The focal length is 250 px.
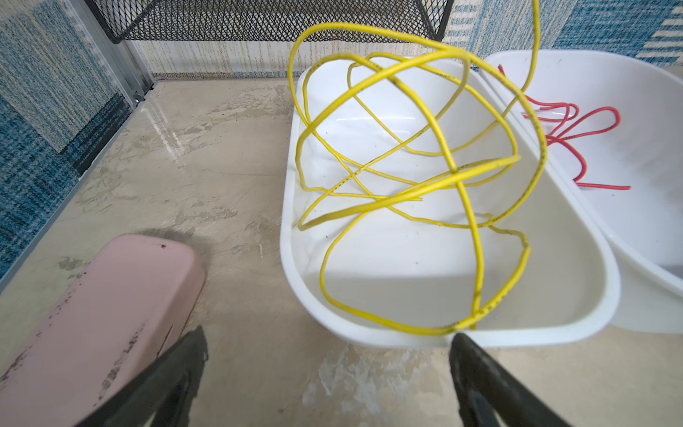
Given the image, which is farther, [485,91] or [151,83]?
[151,83]

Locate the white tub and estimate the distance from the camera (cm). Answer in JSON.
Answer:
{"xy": [288, 235], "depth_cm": 12.7}

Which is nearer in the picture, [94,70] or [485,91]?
[485,91]

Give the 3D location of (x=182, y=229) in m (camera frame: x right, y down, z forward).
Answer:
(-0.133, 0.013, 0.203)

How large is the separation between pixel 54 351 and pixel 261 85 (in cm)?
31.9

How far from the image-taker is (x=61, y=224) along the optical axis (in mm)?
202

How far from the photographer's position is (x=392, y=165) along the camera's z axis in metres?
0.248

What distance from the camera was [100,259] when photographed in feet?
0.507

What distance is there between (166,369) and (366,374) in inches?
4.54

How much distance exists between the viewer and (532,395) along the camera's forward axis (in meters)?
0.071

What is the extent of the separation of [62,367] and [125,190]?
154 millimetres

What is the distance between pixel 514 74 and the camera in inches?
10.48

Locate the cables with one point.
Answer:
(454,172)

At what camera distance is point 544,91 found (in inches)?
11.12

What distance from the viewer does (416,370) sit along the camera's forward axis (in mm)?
155

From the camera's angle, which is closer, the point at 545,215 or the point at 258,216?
the point at 545,215

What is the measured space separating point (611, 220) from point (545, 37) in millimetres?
308

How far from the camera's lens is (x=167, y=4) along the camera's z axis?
0.285 metres

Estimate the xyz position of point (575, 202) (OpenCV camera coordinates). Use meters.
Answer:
(0.126, -0.006, 0.144)
